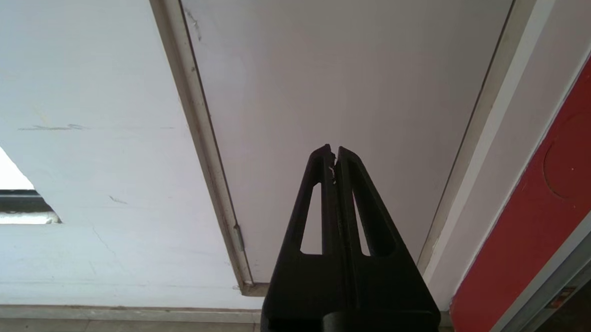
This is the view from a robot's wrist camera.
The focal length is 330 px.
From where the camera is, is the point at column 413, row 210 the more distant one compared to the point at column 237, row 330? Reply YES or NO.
NO

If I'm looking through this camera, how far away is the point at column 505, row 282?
68.7 cm

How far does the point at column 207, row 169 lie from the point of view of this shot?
71.4 cm

